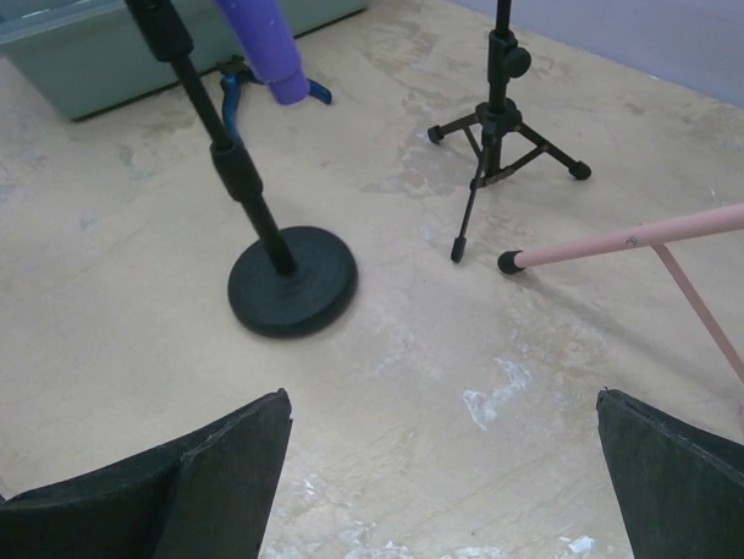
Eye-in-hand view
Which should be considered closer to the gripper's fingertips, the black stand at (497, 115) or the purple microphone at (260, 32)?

the purple microphone

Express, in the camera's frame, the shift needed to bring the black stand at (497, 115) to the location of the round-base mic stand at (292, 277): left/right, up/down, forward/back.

6.8 in left / 5.3 in down / 0.1 in forward

